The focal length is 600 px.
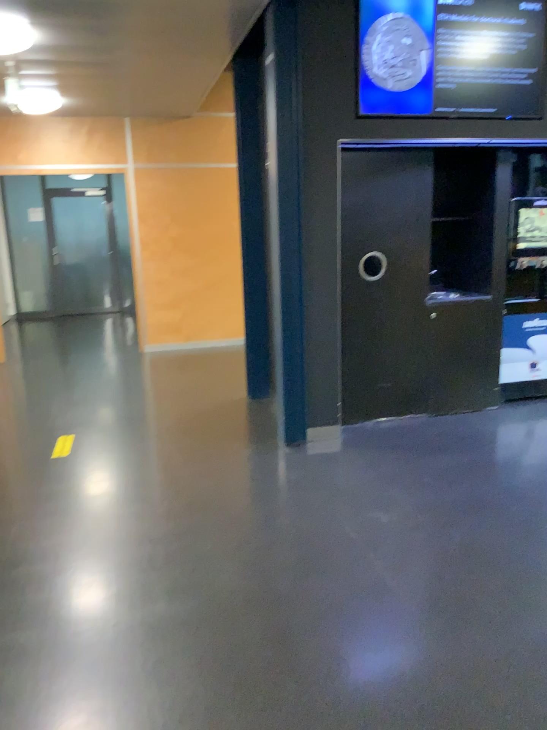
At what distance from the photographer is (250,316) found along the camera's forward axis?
3.85 metres

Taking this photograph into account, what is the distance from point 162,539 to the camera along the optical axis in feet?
9.13

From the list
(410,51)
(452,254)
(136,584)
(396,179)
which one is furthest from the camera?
(452,254)

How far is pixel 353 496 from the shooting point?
10.5 feet

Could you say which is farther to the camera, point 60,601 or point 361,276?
point 361,276

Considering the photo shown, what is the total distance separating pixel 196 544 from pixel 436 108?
9.66 ft

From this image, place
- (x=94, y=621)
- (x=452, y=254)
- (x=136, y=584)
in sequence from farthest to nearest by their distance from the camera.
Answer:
(x=452, y=254)
(x=136, y=584)
(x=94, y=621)

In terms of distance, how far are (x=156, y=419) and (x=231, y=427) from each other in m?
0.60

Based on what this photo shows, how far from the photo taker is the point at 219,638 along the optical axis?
6.92 ft

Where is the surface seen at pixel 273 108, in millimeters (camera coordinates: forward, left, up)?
(3479, -7, 1428)

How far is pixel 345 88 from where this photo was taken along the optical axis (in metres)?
3.57

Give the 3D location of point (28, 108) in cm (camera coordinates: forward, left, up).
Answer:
(458, 185, 188)

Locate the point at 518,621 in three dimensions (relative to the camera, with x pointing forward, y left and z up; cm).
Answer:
(213, -87, -93)

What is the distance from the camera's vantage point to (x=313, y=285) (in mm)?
3785

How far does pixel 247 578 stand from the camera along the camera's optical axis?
2.46 m

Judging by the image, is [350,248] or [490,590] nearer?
[490,590]

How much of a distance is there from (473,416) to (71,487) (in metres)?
2.81

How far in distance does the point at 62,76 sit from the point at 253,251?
2.09 meters

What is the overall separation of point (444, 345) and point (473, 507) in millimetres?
1602

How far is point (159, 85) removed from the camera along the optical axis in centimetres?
466

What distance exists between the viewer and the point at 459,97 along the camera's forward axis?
3.80 metres

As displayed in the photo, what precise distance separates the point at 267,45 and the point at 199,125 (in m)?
1.70

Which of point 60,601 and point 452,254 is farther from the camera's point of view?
point 452,254
